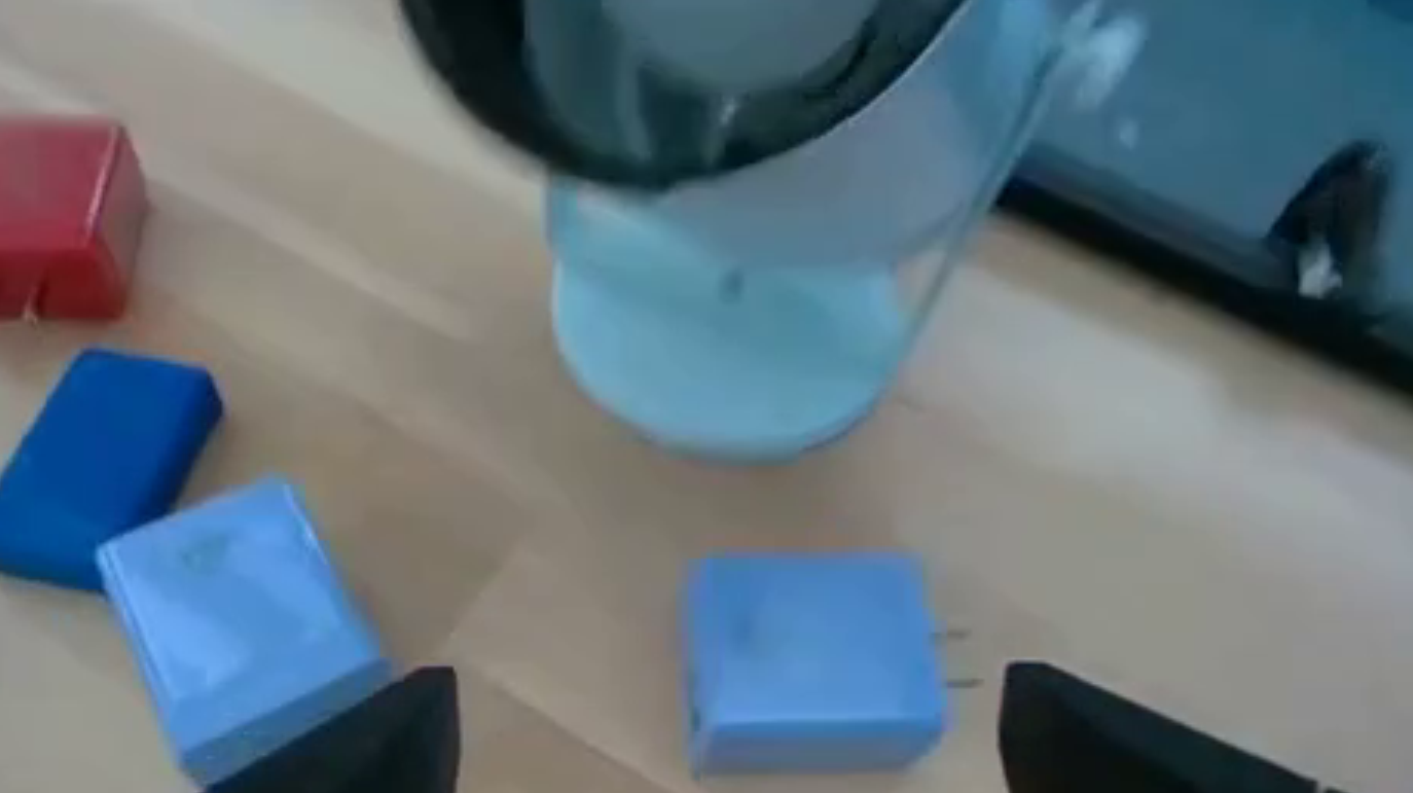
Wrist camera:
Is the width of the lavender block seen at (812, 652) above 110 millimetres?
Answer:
no
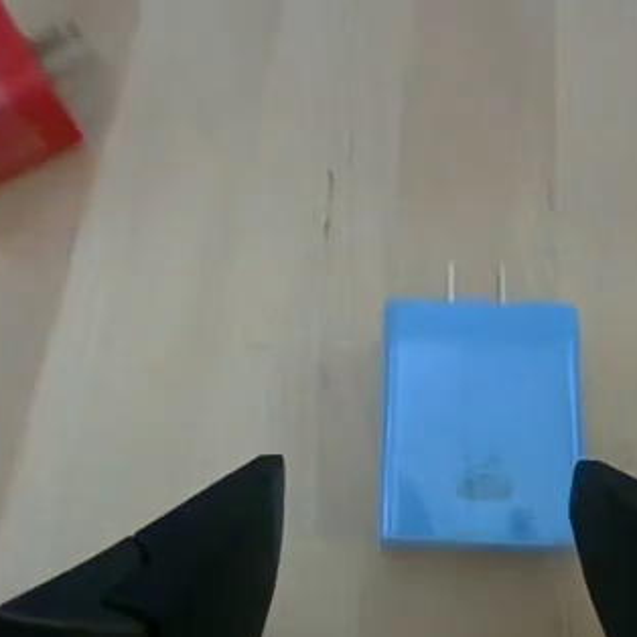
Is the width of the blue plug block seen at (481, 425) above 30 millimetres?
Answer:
yes
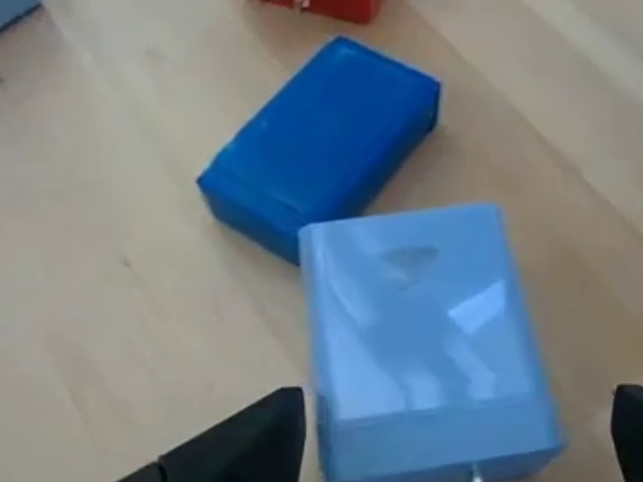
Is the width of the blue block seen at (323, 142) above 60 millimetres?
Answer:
no
